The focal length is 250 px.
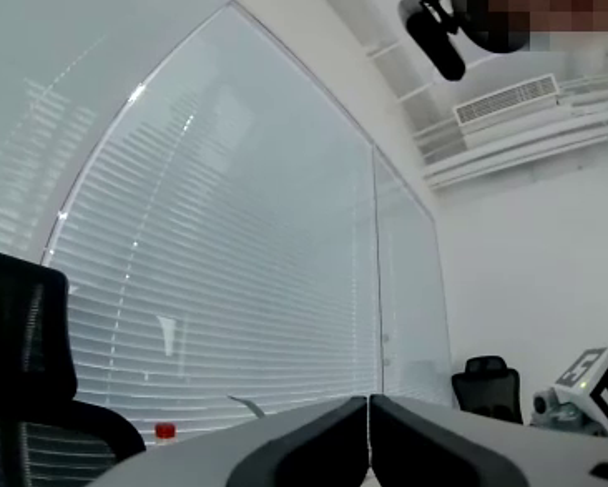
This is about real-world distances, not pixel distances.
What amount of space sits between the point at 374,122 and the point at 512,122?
1.204 m

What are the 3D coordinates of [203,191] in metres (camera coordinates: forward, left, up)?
(0.651, 0.258, 0.133)

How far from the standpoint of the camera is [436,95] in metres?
2.063

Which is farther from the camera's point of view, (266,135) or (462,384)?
(462,384)

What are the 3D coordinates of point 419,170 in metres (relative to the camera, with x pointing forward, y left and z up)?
(2.133, -1.034, 0.709)

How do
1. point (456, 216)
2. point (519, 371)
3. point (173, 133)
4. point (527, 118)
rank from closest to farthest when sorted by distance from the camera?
point (173, 133)
point (519, 371)
point (527, 118)
point (456, 216)

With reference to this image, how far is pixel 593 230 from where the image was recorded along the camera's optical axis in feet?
3.870

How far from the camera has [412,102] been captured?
2.210 meters

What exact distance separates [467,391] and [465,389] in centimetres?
1.7

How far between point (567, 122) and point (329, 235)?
222.0 centimetres

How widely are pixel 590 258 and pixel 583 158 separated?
3.566 feet

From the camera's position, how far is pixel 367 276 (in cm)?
106.3

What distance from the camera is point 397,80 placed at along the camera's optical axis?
2.119 m

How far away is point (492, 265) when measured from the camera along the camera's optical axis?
1.707m

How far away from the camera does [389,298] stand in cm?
113.0

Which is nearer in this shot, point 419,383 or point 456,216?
point 419,383

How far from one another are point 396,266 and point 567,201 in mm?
1830

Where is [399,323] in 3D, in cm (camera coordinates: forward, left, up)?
(113.7, -46.8, -39.7)

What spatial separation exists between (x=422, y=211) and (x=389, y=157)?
1.963 feet

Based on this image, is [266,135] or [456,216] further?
[456,216]

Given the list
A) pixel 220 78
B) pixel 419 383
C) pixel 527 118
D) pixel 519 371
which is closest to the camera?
pixel 220 78

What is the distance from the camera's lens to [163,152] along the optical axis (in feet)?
1.961

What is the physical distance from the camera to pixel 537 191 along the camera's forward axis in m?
1.667
